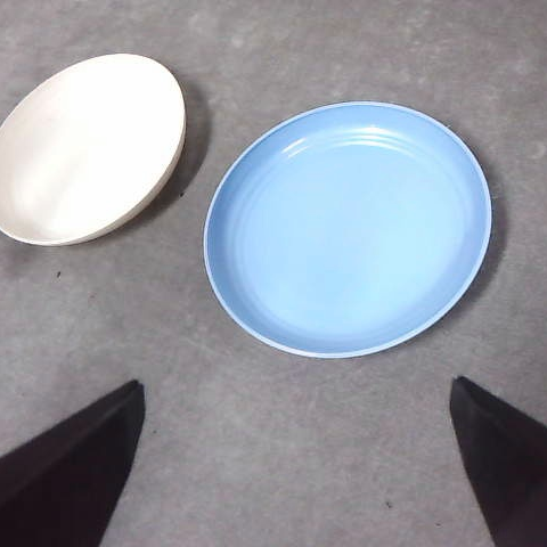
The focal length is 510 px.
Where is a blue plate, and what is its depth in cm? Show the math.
Pixel: (348, 227)
Edges: (204, 230), (491, 230)
Span in pixels = 491 - 204 = 287 px
True span ≈ 19.7 cm
Depth = focal length * true span / span in pixels = 510 * 19.7 / 287 = 35.0 cm
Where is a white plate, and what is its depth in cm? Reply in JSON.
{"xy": [83, 148], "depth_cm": 47.8}
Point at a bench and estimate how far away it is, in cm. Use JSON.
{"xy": [290, 433], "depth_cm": 33.0}
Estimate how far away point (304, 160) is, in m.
0.403
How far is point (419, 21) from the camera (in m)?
0.445
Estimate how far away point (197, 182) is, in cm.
43.5
